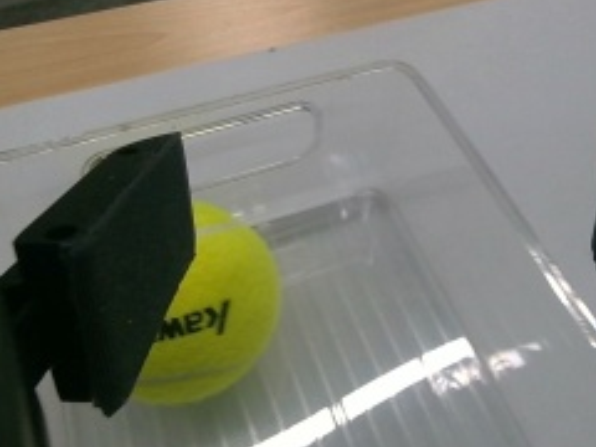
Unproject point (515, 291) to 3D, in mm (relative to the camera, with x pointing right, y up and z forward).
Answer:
(94, -29, 224)

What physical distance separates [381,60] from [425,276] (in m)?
0.143

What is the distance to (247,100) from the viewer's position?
0.956ft

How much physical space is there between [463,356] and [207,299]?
10.9cm

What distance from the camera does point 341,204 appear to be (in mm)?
250

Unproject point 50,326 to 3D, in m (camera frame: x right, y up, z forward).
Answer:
(-0.033, -0.014, 0.077)

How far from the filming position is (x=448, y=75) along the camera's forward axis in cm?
30.2

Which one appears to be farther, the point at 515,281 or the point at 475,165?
the point at 475,165

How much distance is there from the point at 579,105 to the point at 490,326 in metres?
0.154

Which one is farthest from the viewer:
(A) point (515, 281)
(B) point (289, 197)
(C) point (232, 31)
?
(C) point (232, 31)

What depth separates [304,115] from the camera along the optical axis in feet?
0.938

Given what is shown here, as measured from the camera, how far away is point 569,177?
0.259 m

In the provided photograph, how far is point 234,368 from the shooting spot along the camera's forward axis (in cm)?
16.9

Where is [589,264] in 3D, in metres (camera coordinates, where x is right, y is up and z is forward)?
(0.132, -0.019, 0.231)

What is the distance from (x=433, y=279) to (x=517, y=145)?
0.097 m

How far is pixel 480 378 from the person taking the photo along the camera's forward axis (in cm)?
20.3

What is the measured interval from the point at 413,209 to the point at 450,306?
0.167 feet

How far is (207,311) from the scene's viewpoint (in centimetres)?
15.7

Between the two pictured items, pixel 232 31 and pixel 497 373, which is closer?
pixel 497 373

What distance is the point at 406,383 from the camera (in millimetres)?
203

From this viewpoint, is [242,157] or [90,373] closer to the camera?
[90,373]

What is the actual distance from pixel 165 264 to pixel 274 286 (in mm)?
84

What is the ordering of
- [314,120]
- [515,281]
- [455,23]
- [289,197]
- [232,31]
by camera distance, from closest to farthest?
[515,281]
[289,197]
[314,120]
[455,23]
[232,31]
